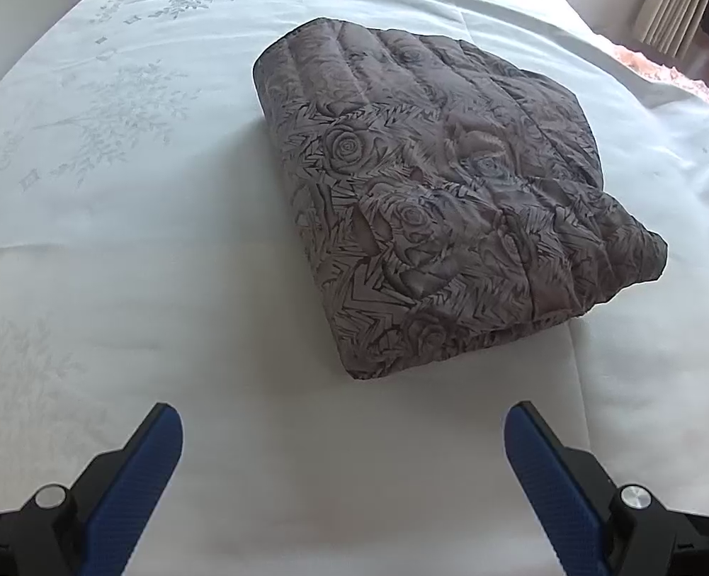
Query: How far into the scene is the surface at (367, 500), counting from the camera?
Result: Around 23.6 cm.
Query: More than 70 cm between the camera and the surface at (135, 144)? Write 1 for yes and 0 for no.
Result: 0
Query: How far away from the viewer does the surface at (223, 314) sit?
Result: 28.8 cm or so.
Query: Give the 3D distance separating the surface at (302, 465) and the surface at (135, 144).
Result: Roughly 32.7 cm in a straight line.
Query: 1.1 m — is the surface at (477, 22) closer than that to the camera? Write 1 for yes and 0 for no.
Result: 1
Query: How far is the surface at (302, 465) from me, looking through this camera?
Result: Approximately 24.3 cm.
